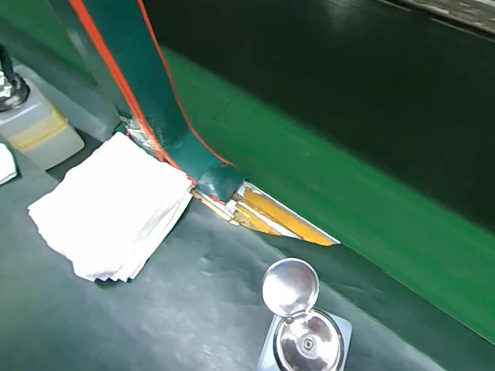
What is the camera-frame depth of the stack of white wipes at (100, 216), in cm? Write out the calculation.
Edge pixels: (73, 272), (180, 170)
Actual span across the line of sight ≈ 14.6 cm
Span in pixels = sqrt((180 - 73)^2 + (272 - 170)^2) = 148 px
Focal length ≈ 340 px
Depth = focal length * actual span / span in pixels = 340 * 14.6 / 148 = 33.5 cm
